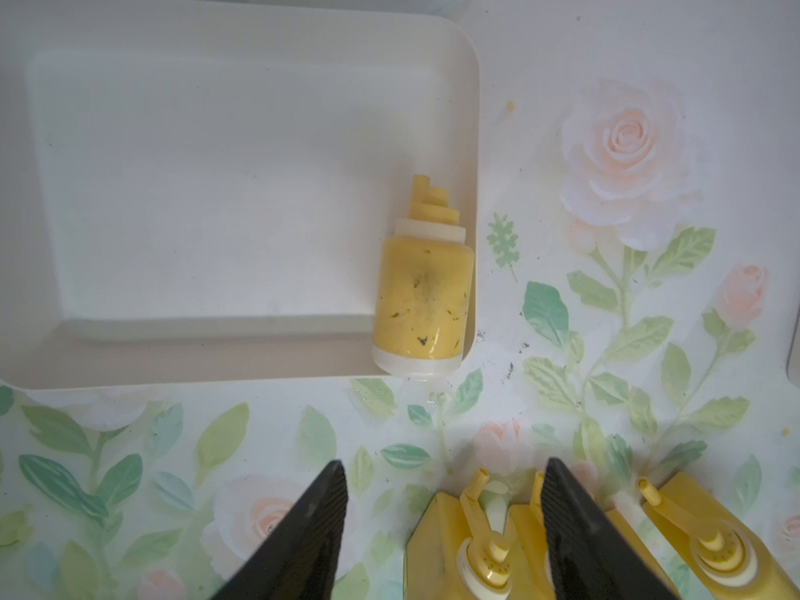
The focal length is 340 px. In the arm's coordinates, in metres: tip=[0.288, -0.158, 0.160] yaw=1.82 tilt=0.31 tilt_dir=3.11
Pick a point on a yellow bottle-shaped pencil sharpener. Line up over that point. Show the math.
Yellow bottle-shaped pencil sharpener: pixel (456, 555)
Going straight down, the gripper lands at: (436, 378)
Gap right in the image ≈ 0.013 m
Gap up in the image ≈ -0.125 m
Image right, in the arm's axes = (cos(yaw), sin(yaw)) = (cos(1.82), sin(1.82)) = (-0.247, 0.969)
Image up, in the arm's axes = (-sin(yaw), cos(yaw)) = (-0.969, -0.247)
Move = gap right × image right + gap up × image up = 0.013 × (-0.247, 0.969) + (-0.125) × (-0.969, -0.247) = (0.118, 0.043) m
Target = tip + move = (0.288, -0.158) + (0.118, 0.043) = (0.406, -0.115) m
Distance to move = √(0.118² + 0.043²) = 0.126 m
Lined up before moving (within 0.02 m)? 0.126 ≥ 0.02, so no
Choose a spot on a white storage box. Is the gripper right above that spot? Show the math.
White storage box: pixel (206, 144)
Going straight down, the gripper lands at: (436, 378)
Gap right in the image ≈ -0.138 m
Gap up in the image ≈ 0.116 m
Image right, in the arm's axes = (cos(yaw), sin(yaw)) = (cos(1.82), sin(1.82)) = (-0.247, 0.969)
Image up, in the arm's axes = (-sin(yaw), cos(yaw)) = (-0.969, -0.247)
Move = gap right × image right + gap up × image up = -0.138 × (-0.247, 0.969) + 0.116 × (-0.969, -0.247) = (-0.078, -0.162) m
Target = tip + move = (0.288, -0.158) + (-0.078, -0.162) = (0.210, -0.320) m
Distance to move = √((-0.078)² + (-0.162)²) = 0.180 m
Lined up (within 0.02 m)? 0.180 ≥ 0.02, so no
